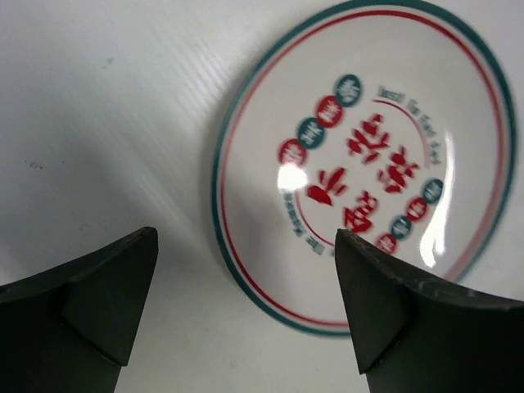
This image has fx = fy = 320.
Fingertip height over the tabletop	4.4 cm
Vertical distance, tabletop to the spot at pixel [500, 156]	1.7 cm
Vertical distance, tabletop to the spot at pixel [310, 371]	0.0 cm
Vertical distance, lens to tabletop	18.2 cm
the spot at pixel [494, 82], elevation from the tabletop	1.9 cm
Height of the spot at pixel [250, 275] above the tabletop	1.6 cm
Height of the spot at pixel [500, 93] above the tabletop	1.9 cm
